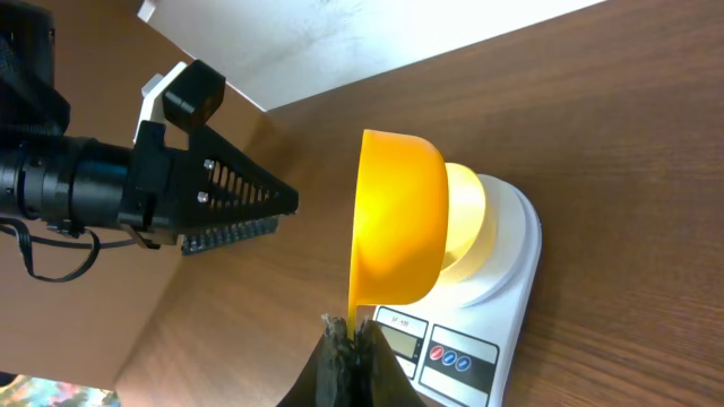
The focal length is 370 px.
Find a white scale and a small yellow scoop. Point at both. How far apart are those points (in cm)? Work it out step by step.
White scale: pixel (450, 332), depth ~ 33.3 cm
Small yellow scoop: pixel (401, 201), depth ~ 10.2 cm
Gap across the image ~ 13.9 cm
Depth gap = 33.3 - 10.2 = 23.1 cm
Total distance = sqrt(gap across the image**2 + depth gap**2) = sqrt(13.9**2 + 23.1**2) = 27.0 cm
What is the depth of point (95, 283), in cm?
82.6
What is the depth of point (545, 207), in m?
0.36
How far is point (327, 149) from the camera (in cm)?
71.2
